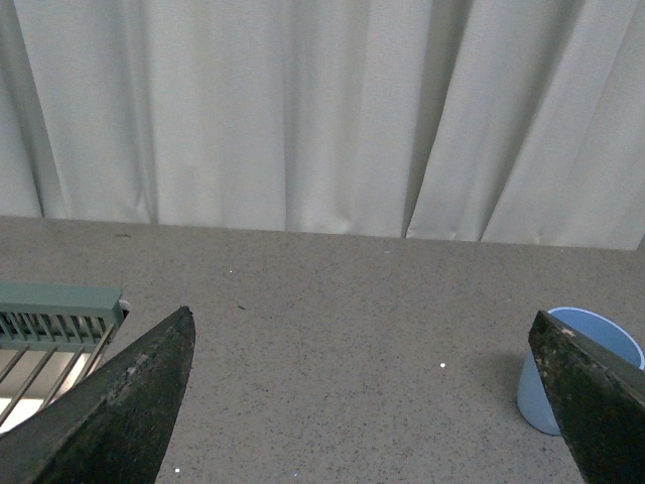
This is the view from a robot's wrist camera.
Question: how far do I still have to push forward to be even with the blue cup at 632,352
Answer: About 17.4 cm along the axis.

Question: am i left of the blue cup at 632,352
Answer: yes

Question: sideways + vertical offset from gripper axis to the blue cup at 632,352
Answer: You'd move 25.8 cm right and 18.0 cm down.

